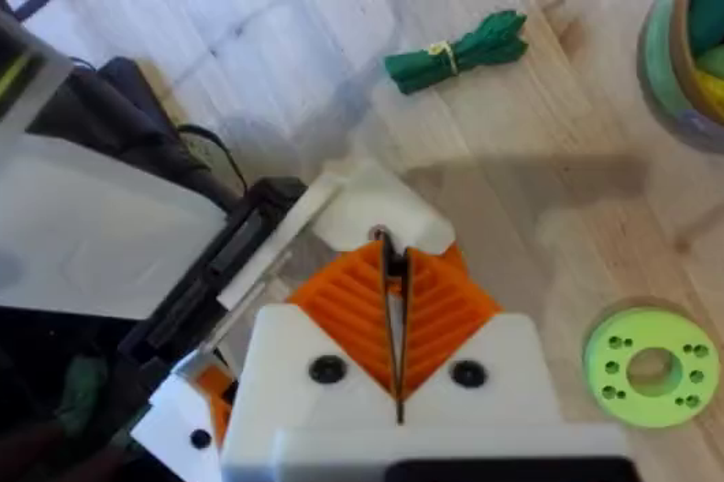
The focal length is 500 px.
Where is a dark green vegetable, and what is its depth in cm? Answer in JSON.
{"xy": [461, 53], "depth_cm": 34.8}
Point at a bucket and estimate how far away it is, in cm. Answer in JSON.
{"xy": [713, 74], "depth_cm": 27.8}
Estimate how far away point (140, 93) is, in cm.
39.8
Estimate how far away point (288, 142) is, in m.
0.396
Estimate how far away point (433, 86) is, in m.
0.374
